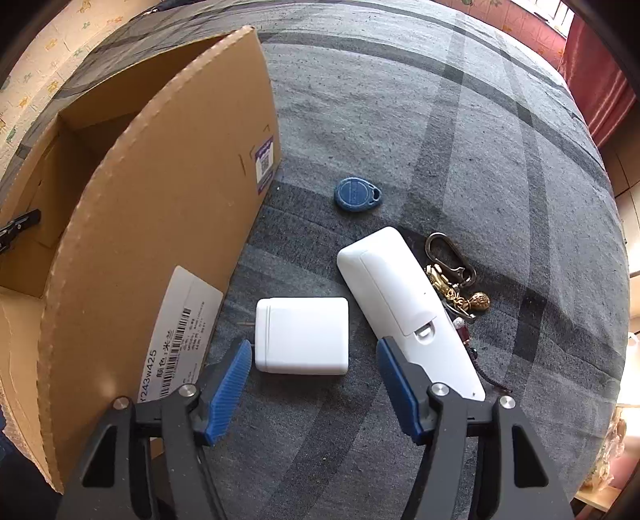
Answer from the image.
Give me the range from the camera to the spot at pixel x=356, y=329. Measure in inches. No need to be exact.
The camera is 6 inches from the spot at pixel x=356, y=329.
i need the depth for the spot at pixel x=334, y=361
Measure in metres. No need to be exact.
Roughly 0.12 metres.
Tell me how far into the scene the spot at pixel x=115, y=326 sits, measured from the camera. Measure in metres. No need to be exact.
It's roughly 0.06 metres from the lens.
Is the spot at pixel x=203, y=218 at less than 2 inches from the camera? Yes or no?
no
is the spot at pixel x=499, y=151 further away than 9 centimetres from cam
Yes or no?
yes
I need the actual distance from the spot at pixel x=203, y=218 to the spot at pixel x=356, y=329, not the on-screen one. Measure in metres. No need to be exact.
Roughly 0.11 metres in a straight line.
